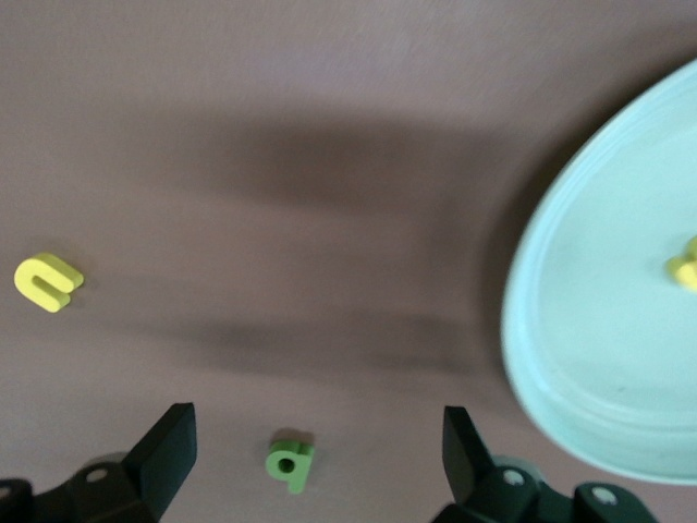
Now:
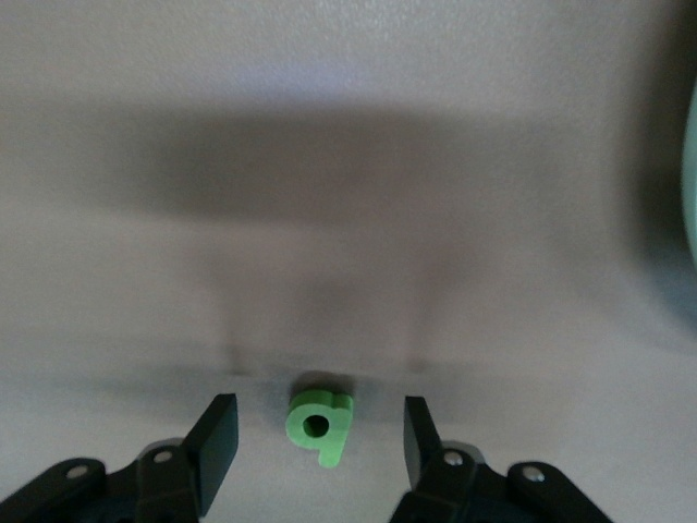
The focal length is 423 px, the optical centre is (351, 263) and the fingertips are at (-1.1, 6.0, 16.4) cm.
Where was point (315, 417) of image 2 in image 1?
[285, 459]
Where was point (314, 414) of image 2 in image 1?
[285, 458]
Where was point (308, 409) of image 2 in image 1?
[281, 453]
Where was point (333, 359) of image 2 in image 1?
[300, 421]
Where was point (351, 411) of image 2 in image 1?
[311, 457]
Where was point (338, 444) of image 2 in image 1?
[301, 478]
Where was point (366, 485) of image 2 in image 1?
[323, 505]
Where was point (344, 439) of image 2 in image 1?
[306, 475]
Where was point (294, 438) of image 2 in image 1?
[271, 472]
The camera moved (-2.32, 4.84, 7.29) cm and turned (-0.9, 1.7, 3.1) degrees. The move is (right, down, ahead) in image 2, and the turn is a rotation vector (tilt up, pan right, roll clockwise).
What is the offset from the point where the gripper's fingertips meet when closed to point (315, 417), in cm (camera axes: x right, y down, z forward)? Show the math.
Same point in image 1: (285, 459)
Lens distortion: small, but the point shifts too little to triangulate reliably
Depth ≈ 16.4 cm
Right of the camera = (x − centre x) × depth / focal length = (315 − 351) × 16.4 / 423 = -1.4 cm
Down from the camera = (y − centre y) × depth / focal length = (417 − 263) × 16.4 / 423 = 6.0 cm
Offset = (right, down, depth) − fingertips = (-1.4, 6.0, 16.4) − (-1.1, 6.0, 16.4) = (-0.3, 0.0, 0.0) cm
Between the fingers? yes
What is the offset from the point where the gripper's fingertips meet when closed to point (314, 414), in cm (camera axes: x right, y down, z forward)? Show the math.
Same point in image 1: (285, 458)
Lens distortion: small
With the camera's turn undone = (285, 458) rotated by (0.9, -1.7, -3.1) degrees = (283, 454)
Disparity in y = 454 − 414 = 40 px
Pixels from centre = 454 − 263 = 191 px
Depth = (focal length × move down − pixels from centre × move ahead) / disparity = (423 × 4.84 − 191 × 7.29) / 40 = (2047.32 − 1392.39) / 40 = 654.93 / 40 = 16.4 cm
Right of the camera = (x − centre x) × depth / focal length = (314 − 351) × 16.4 / 423 = -1.4 cm
Down from the camera = (y − centre y) × depth / focal length = (414 − 263) × 16.4 / 423 = 5.9 cm
Offset = (right, down, depth) − fingertips = (-1.4, 5.9, 16.4) − (-1.1, 6.0, 16.4) = (-0.3, -0.1, 0.0) cm
Between the fingers? yes
